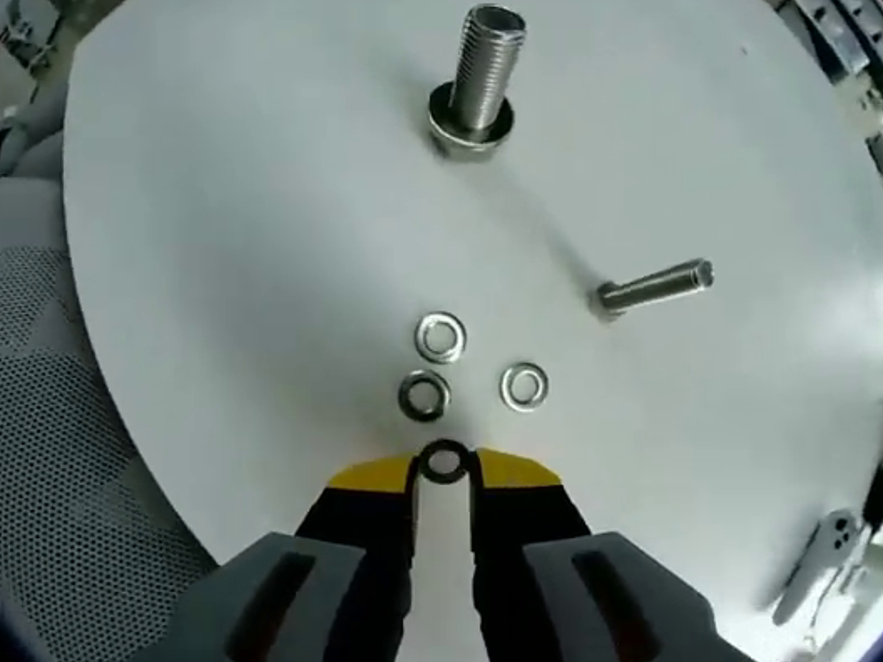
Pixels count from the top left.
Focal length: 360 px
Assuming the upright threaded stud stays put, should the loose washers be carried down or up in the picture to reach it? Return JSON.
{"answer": "up"}
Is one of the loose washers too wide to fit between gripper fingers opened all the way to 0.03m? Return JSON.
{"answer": false}
